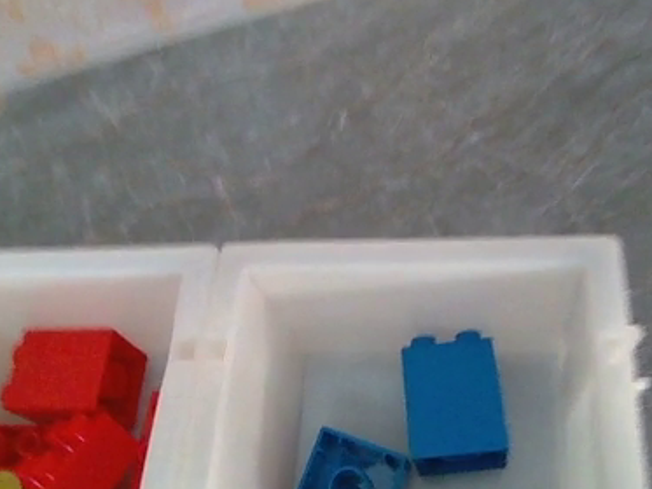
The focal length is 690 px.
Query: Is a finger opening of 70 millimetres too small for the red lego located at 69,371? (yes/no)
Result: no
Query: relative to the blue lego located at 348,470, is the red lego located at 69,371 down or up in the photo
Result: up
Query: Reply with right or left: which side of the red lego located at 69,371 is the blue lego located at 348,470 on in the image?
Result: right
